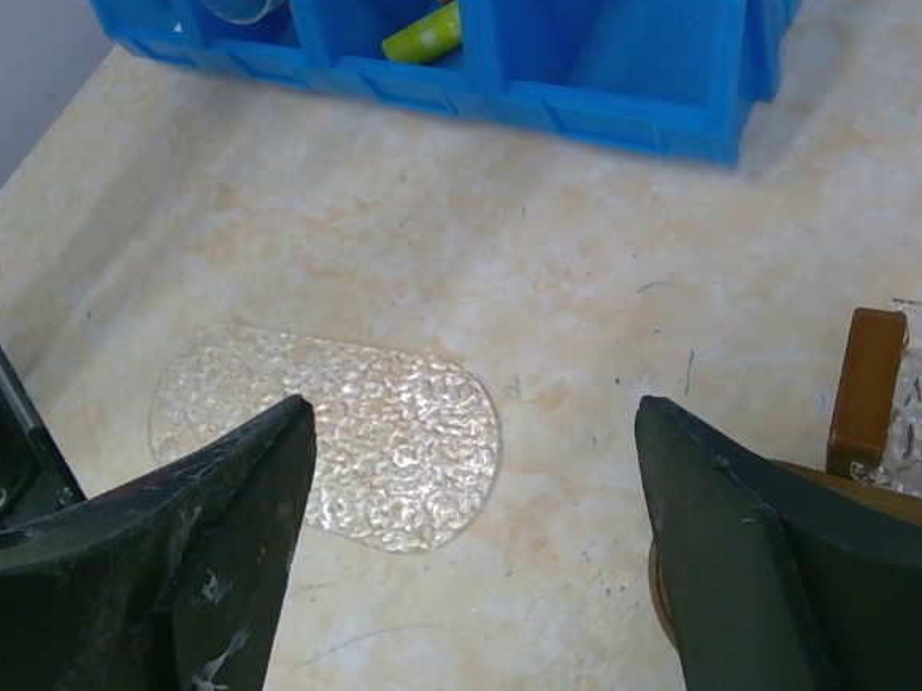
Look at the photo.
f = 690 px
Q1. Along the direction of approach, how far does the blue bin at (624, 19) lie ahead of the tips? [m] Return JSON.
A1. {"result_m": 0.37}

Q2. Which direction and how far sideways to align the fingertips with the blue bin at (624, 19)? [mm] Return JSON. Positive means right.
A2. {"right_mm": 91}

